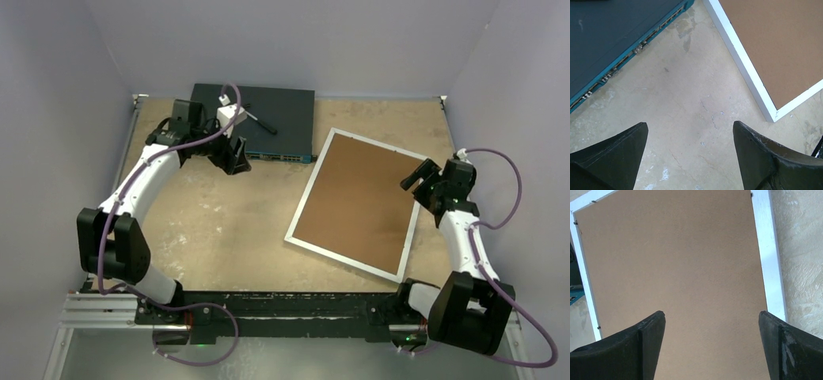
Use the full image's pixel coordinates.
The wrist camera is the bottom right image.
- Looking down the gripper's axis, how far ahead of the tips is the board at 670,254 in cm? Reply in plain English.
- Still 13.2cm.
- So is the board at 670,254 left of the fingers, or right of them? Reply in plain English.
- Confirmed: left.
